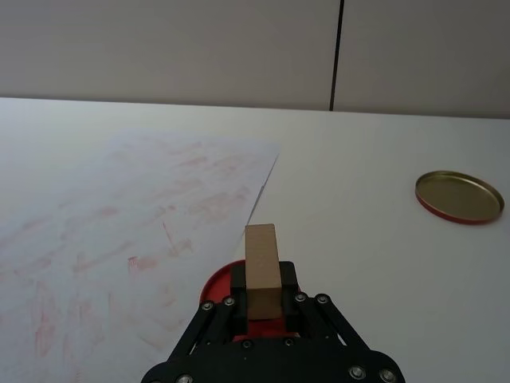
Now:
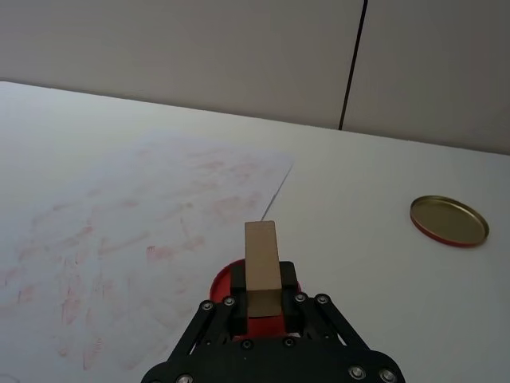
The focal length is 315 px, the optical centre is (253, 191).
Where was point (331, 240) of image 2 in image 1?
[330, 231]
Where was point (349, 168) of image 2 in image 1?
[343, 151]
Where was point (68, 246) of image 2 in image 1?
[41, 266]
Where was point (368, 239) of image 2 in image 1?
[371, 226]
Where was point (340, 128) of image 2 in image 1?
[331, 108]
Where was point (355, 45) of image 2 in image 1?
[338, 17]
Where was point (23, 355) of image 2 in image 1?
out of view
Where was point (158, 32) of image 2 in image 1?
[126, 25]
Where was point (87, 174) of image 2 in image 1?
[62, 184]
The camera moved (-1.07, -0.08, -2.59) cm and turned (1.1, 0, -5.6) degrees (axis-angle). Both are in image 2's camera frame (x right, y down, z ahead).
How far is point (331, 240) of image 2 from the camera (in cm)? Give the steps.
Same point in image 1: (330, 231)
Lens distortion: small
Corrected for the turn = (330, 231) rotated by (-1.1, 0, 5.6) degrees = (326, 245)
Shift in x = 326 − 331 = -5 px, too small to triangulate
Depth by eye ≈ 27.2 cm
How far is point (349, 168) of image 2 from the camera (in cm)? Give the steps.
Same point in image 1: (343, 151)
Lens distortion: small
Corrected for the turn = (343, 151) rotated by (-1.1, 0, 5.6) degrees = (346, 166)
Shift in x = 346 − 349 = -3 px, too small to triangulate
Depth by eye ≈ 36.3 cm
